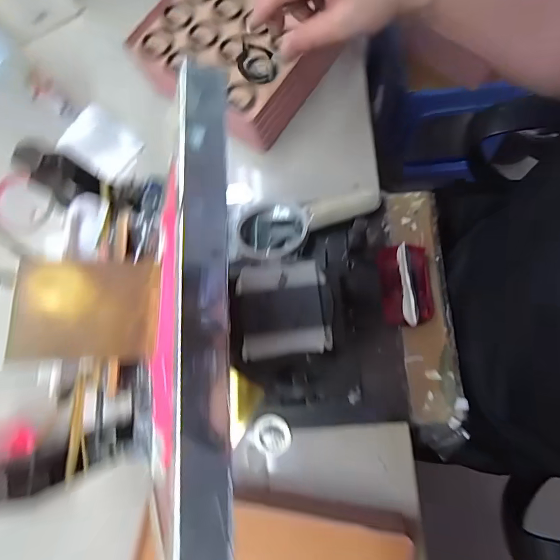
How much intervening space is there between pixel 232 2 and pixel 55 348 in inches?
16.11

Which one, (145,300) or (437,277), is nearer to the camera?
(145,300)

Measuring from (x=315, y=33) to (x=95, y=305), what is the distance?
27.5 centimetres

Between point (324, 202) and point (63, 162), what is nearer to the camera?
point (63, 162)

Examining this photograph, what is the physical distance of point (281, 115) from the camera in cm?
45.8

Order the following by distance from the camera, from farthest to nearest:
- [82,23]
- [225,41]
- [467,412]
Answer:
1. [82,23]
2. [225,41]
3. [467,412]

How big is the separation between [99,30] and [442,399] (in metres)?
0.66

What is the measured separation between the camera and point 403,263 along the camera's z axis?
0.38m

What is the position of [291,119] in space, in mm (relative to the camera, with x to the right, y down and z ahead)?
(17, -206, 461)

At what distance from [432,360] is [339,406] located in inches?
4.33

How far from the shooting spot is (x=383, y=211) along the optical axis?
41.8 centimetres

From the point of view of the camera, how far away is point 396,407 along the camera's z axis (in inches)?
15.18

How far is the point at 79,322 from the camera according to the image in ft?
0.88

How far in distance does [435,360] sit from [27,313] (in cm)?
35.2

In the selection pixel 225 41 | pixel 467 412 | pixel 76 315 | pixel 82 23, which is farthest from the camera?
pixel 82 23

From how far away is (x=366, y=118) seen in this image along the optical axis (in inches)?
17.59

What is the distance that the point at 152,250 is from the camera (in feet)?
0.97

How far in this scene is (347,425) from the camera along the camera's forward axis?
0.39 m

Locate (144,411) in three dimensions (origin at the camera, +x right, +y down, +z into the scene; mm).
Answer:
(-103, 101, 318)

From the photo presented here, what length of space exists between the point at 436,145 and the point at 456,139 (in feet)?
0.18

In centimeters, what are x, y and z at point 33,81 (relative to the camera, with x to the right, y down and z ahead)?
(-24.5, -20.3, 39.9)

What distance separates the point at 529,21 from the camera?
0.29 metres
